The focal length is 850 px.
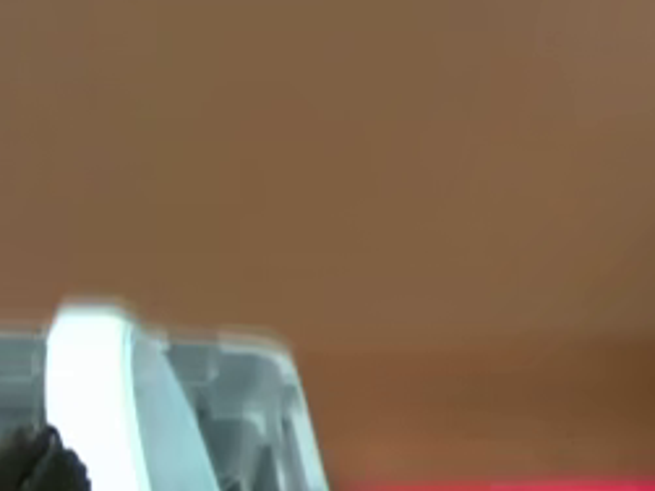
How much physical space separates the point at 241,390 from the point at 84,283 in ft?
0.680

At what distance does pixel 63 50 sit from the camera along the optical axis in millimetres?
598

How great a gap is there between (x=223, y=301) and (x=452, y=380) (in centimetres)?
19.7

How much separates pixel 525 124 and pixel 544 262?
0.141m

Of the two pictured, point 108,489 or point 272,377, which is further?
point 272,377

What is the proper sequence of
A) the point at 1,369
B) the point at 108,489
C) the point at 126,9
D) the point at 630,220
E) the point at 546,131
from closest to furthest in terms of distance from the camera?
the point at 108,489, the point at 1,369, the point at 126,9, the point at 546,131, the point at 630,220

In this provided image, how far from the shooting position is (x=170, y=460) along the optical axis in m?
0.346

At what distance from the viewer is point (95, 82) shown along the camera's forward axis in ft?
2.008

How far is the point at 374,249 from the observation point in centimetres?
72.1

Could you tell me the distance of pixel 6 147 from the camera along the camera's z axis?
622 mm

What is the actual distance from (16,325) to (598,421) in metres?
0.457

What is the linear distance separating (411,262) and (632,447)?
238 mm

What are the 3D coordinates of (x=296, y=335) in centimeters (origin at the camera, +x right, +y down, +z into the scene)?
(-2.3, 7.4, 73.3)

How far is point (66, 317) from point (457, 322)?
0.480 m

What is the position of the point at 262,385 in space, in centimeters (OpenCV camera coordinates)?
(-3.5, 8.1, 52.4)

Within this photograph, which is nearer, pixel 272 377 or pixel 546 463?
pixel 272 377

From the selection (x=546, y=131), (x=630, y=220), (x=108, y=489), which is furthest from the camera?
(x=630, y=220)

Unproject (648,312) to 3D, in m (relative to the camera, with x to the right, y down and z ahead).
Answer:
(0.322, 0.069, 0.819)

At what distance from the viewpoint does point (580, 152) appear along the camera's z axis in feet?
2.362

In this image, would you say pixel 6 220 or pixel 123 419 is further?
pixel 6 220

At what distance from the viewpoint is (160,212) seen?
667mm

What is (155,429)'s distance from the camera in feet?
1.103

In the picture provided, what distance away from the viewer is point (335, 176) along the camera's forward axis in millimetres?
683
